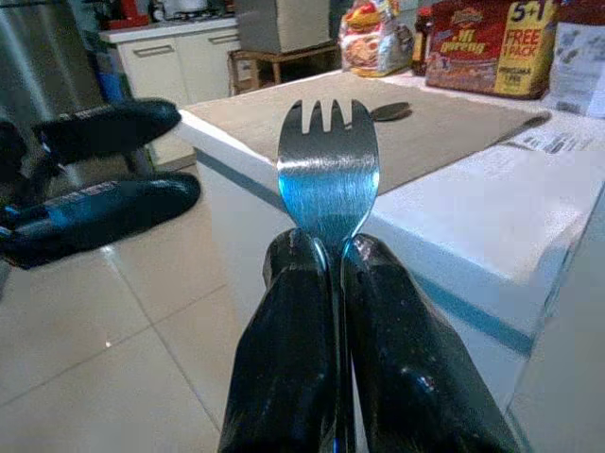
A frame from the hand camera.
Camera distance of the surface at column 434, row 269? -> approx. 260 mm
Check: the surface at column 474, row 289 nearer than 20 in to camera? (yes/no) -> yes
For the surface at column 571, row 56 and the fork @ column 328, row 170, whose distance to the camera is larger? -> the surface at column 571, row 56
